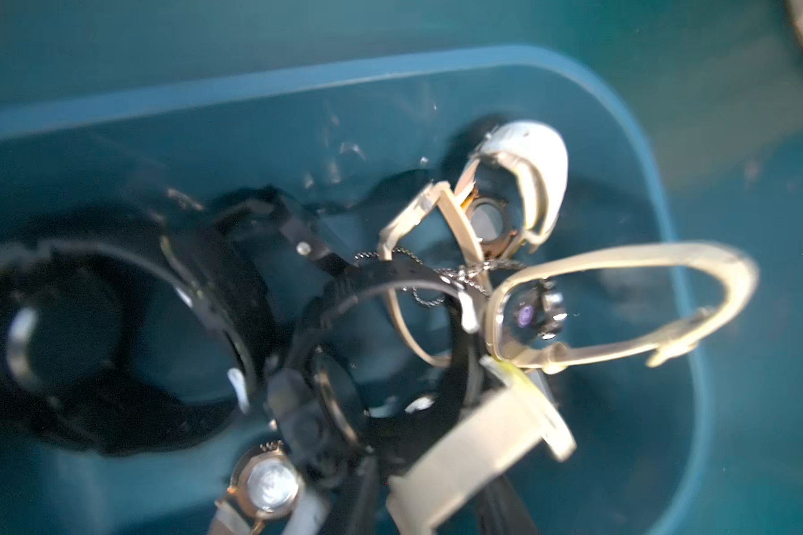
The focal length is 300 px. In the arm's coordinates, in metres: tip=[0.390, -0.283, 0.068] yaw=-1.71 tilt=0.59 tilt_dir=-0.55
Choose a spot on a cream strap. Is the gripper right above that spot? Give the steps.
Cream strap: at (708, 318)
Where the gripper would land: (398, 403)
Error right in the image ≈ 0.080 m
Error up in the image ≈ 0.040 m
Image right, in the arm's axes = (cos(yaw), sin(yaw)) = (cos(-1.71), sin(-1.71)) = (-0.139, -0.990)
Image up, in the arm's axes = (-sin(yaw), cos(yaw)) = (0.990, -0.139)
Move = error right × image right + error up × image up = 0.080 × (-0.139, -0.990) + 0.040 × (0.990, -0.139) = (0.028, -0.085) m
New position = tip + move = (0.390, -0.283) + (0.028, -0.085) = (0.418, -0.368) m
Distance to move = √(0.028² + (-0.085)²) = 0.089 m
Lined up (within 0.02 m)? 0.089 ≥ 0.02, so no
